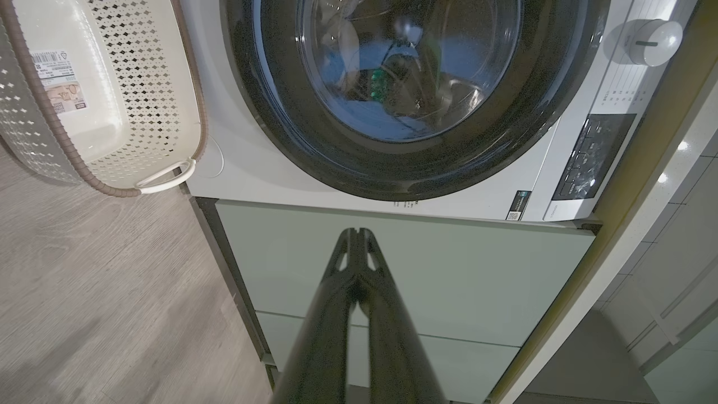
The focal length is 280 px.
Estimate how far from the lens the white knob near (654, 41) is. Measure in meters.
0.322 meters
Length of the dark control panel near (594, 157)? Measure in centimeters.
14.4 centimeters
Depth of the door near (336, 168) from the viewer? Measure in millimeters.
463 millimeters
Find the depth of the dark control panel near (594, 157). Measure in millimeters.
417 millimeters
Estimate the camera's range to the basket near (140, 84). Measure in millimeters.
449 millimeters
